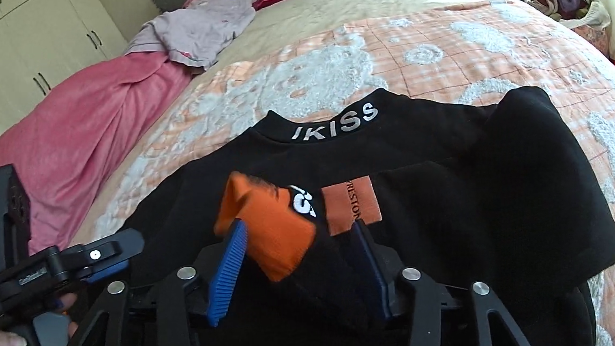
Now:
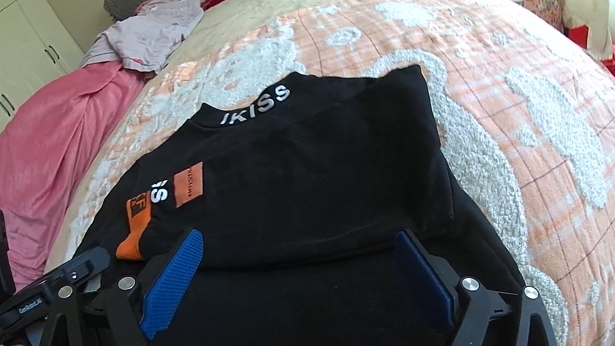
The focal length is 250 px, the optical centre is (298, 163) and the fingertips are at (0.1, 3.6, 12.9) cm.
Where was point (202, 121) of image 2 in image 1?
[268, 132]
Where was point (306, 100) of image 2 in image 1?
[400, 125]
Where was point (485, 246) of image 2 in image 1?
[582, 309]
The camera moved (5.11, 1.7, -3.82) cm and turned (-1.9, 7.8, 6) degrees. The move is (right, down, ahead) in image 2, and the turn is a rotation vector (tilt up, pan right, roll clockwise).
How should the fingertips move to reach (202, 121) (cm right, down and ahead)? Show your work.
Match in image 1: (268, 132)
Lens distortion: too large to triangulate
Estimated depth ≈ 30.6 cm
Right of the camera ≈ -12.6 cm
Down from the camera ≈ -5.5 cm
From the fingertips = (right, down, depth) - fingertips = (-12.6, -5.5, 30.6) - (0.1, 3.6, 12.9) = (-12.7, -9.1, 17.7) cm
Between the fingers? no
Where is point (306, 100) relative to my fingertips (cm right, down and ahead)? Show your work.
Match in image 1: (400, 125)
Lens distortion: too large to triangulate
Estimated depth ≈ 26.4 cm
Right of the camera ≈ 0.8 cm
Down from the camera ≈ -6.8 cm
From the fingertips = (right, down, depth) - fingertips = (0.8, -6.8, 26.4) - (0.1, 3.6, 12.9) = (0.7, -10.4, 13.5) cm
Between the fingers? no
